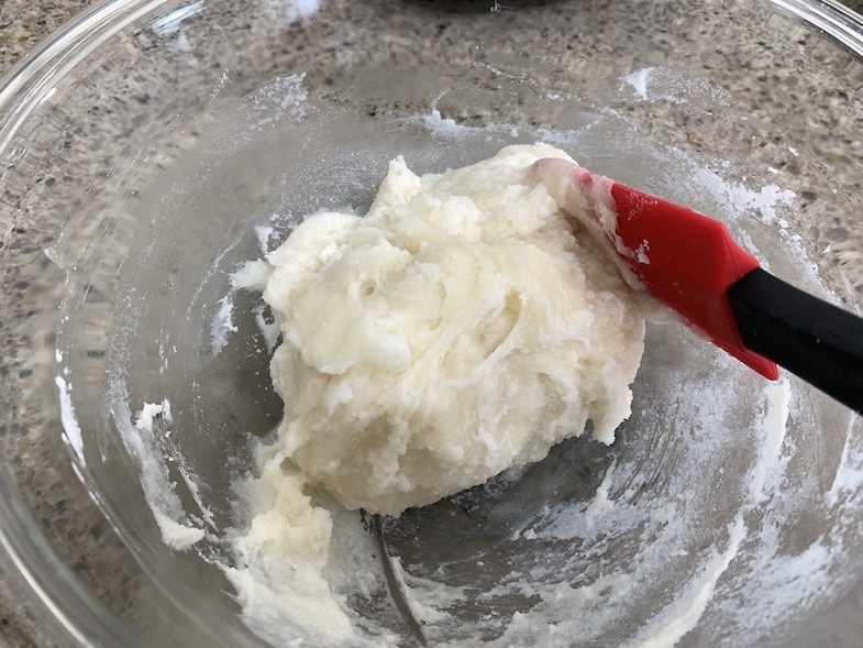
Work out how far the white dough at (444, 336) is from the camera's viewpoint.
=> 9.9 inches
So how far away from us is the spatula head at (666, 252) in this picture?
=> 9.6 inches
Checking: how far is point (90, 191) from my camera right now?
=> 11.5 inches
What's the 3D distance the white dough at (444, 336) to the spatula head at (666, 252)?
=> 2.6 inches
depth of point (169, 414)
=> 11.1 inches
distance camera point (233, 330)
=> 12.1 inches
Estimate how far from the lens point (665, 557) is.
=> 11.0 inches
